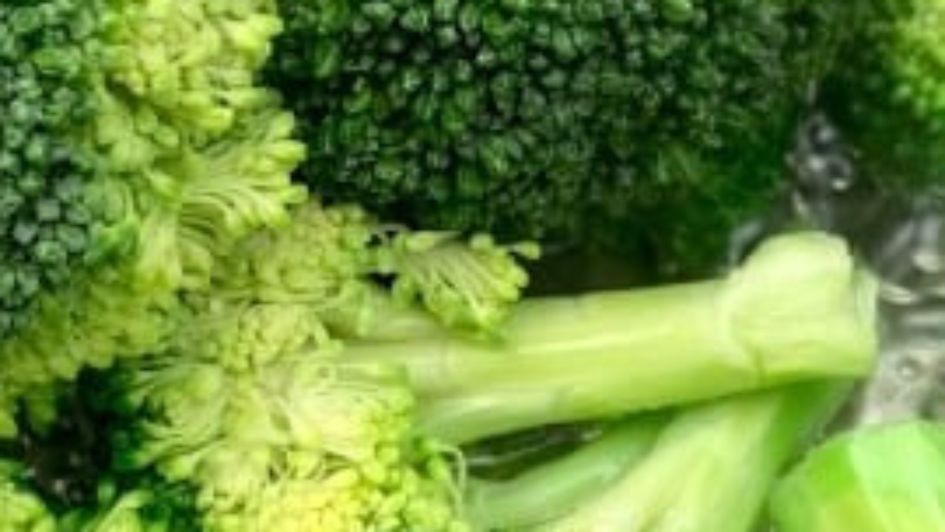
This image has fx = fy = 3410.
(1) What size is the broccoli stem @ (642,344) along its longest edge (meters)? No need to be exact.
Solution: 0.04 m.
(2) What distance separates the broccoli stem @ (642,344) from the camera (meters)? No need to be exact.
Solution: 0.28 m.
